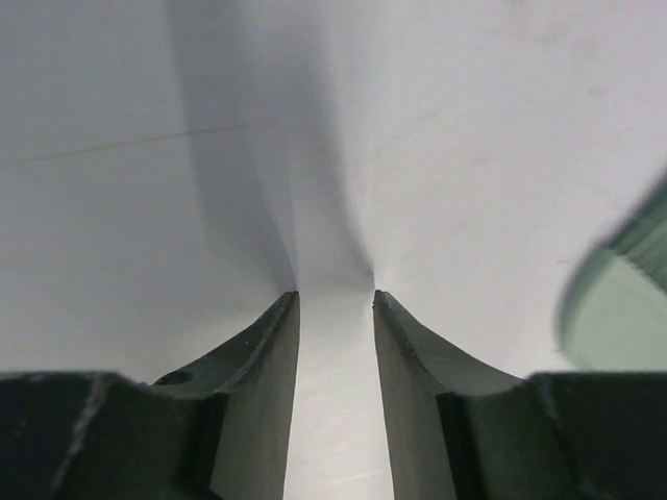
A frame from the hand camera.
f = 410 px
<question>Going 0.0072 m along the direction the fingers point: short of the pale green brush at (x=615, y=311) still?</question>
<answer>yes</answer>
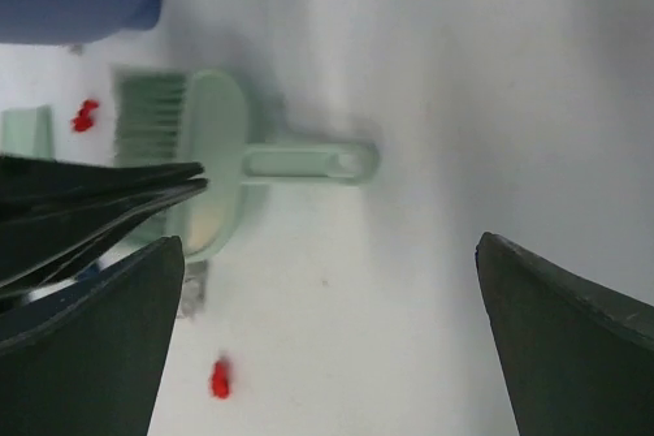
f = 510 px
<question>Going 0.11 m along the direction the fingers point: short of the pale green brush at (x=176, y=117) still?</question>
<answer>yes</answer>
